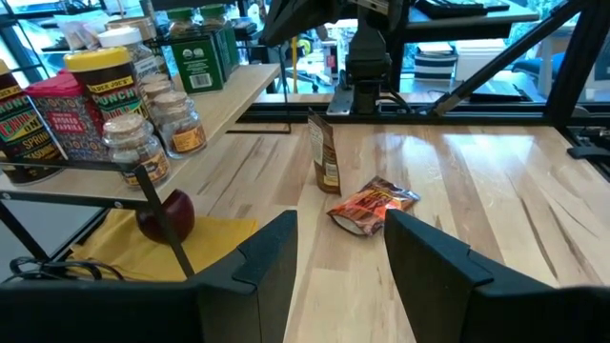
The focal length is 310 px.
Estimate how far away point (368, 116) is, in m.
0.667
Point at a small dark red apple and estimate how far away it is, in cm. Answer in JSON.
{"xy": [178, 209], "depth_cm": 38.8}
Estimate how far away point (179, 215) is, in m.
0.389
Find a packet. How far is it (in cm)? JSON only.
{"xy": [358, 214], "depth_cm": 41.3}
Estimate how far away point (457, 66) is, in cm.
310.9
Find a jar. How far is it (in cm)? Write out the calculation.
Position in the image: (134, 146)
Edges: (114, 161), (158, 140)
Apparent span = sqrt((158 - 114)^2 + (161 - 140)^2) = 49 px
Physical span: about 3.9 cm
Depth = focal length * physical span / apparent span = 310 * 3.9 / 49 = 24.7 cm
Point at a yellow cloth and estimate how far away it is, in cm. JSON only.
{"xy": [117, 246], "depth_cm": 40.6}
